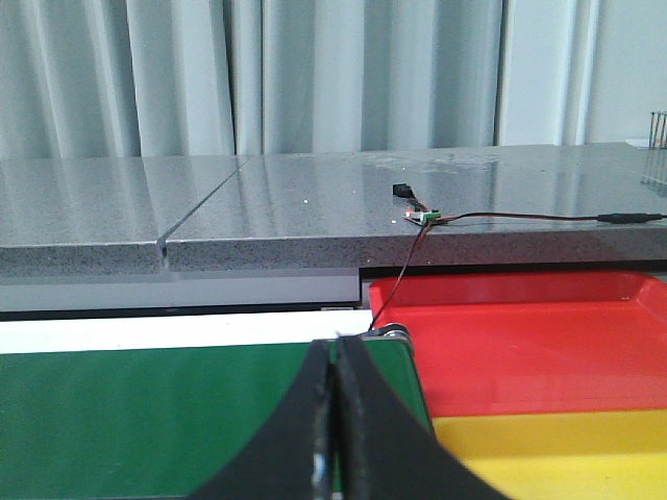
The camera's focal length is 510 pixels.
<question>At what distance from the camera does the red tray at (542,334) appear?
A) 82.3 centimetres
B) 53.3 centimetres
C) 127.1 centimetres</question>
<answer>B</answer>
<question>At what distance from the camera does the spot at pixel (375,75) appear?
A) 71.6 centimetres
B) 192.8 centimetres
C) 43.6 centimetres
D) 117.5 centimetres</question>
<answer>D</answer>
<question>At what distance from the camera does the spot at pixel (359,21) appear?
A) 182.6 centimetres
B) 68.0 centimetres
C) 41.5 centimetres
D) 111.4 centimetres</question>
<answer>D</answer>
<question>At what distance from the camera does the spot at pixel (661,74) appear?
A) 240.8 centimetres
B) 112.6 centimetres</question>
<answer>B</answer>
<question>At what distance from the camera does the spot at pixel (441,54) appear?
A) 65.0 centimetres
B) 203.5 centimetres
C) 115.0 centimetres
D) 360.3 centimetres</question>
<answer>C</answer>
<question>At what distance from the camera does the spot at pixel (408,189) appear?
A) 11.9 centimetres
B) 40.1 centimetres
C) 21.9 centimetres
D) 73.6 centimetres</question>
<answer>D</answer>
